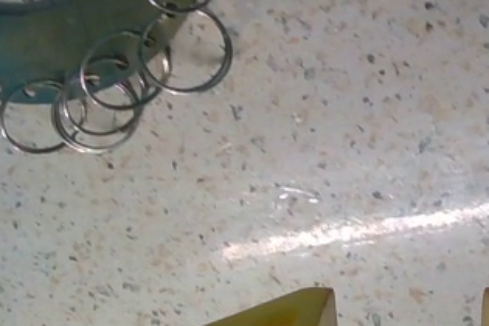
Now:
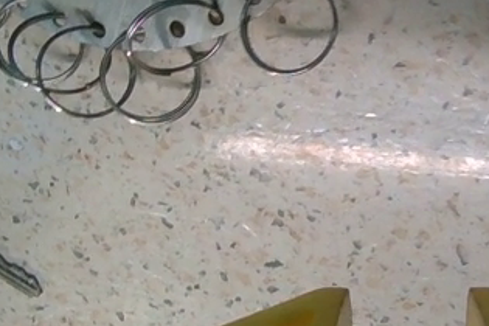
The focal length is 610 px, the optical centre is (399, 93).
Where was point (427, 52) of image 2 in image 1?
[214, 168]
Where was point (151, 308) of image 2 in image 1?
out of view
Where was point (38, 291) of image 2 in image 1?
out of view
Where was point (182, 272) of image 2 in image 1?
out of view
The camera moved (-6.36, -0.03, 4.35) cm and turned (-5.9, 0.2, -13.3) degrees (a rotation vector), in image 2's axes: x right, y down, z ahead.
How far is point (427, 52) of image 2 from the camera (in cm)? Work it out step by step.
Same point in image 1: (214, 168)
Lens distortion: small
With the camera's turn undone = (214, 168) rotated by (5.9, -0.2, 13.3) degrees = (207, 61)
Parallax in x = 207 - 427 = -220 px
Pixels from centre = 207 - 399 = -192 px
Depth = (focal length * move right - pixels from centre * move ahead) / parallax = (610 * (-6.36) - (-192) * 4.35) / (-220) = (-3879.6 - (-835.2)) / (-220) = -3044.4 / (-220) = 13.8 cm
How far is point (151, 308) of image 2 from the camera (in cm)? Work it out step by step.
Same point in image 1: out of view, so can't triangulate
Depth by eye ≈ 19.1 cm
